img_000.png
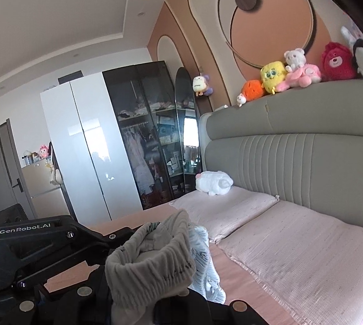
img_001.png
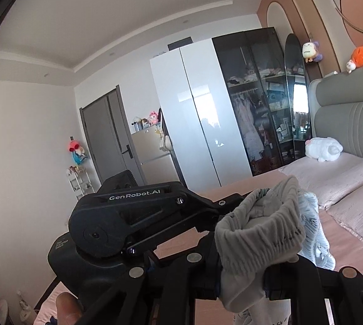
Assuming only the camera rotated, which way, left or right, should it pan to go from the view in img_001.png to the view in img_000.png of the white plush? Right
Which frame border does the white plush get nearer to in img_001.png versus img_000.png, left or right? Right
